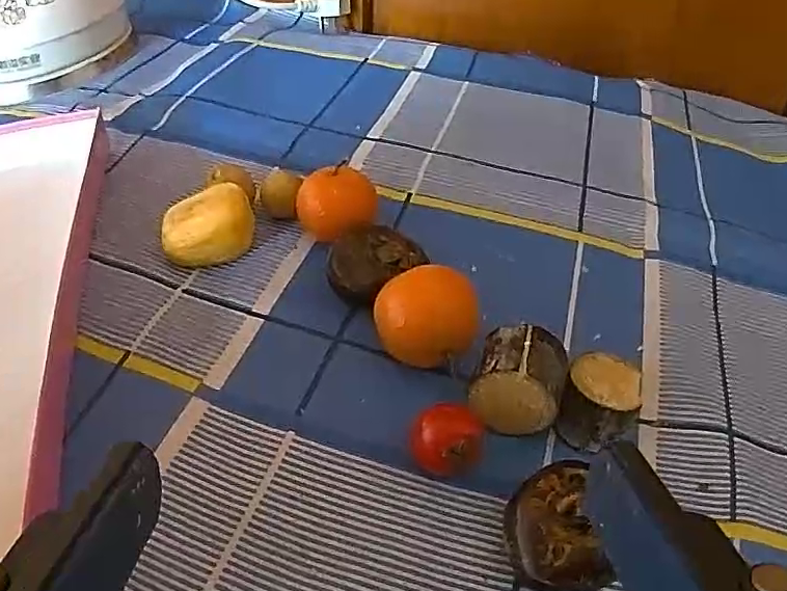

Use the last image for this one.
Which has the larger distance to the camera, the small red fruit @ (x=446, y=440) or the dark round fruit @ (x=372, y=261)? The dark round fruit lies farther out.
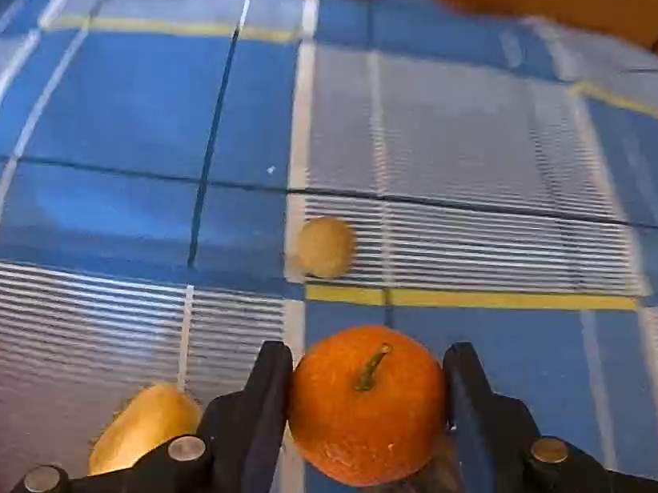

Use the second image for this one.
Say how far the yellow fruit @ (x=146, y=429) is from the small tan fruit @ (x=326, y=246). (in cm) 9.2 cm
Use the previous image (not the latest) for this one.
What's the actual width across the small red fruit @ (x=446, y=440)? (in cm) I'd estimate 2.5 cm.
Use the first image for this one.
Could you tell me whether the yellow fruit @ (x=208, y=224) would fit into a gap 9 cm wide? yes
